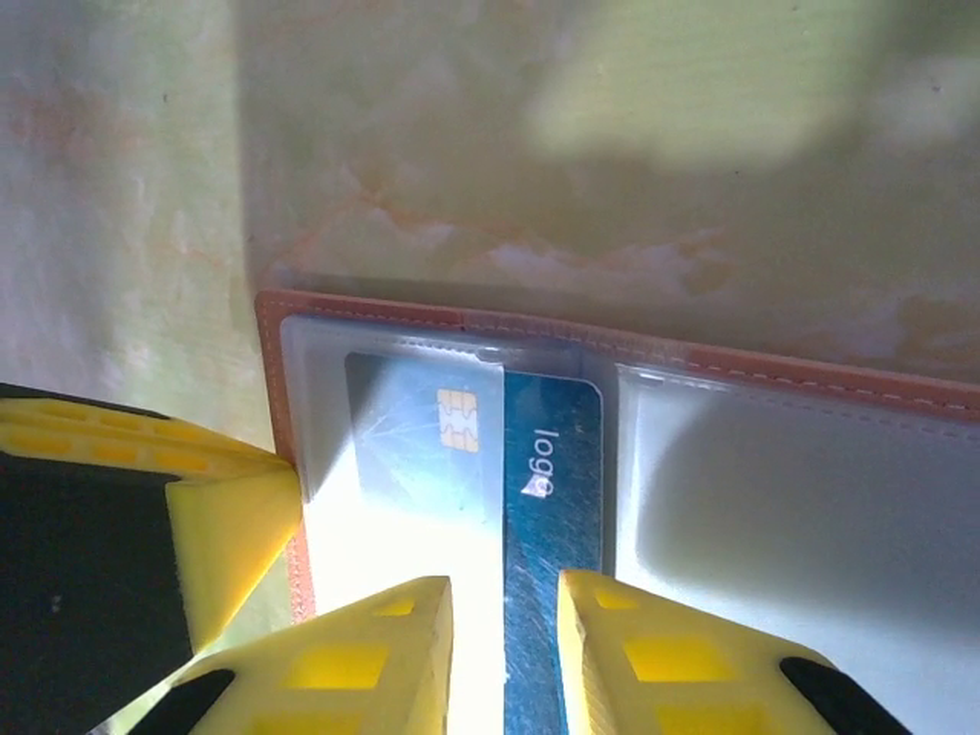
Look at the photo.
Input: From the camera's perspective on the wrist, up or down to point at the thin credit card at (553, 414)?
Output: Up
Input: What's the approach-axis offset to the thin credit card at (553, 414) from the fingertips? No need to be exact.
Output: ~2 cm
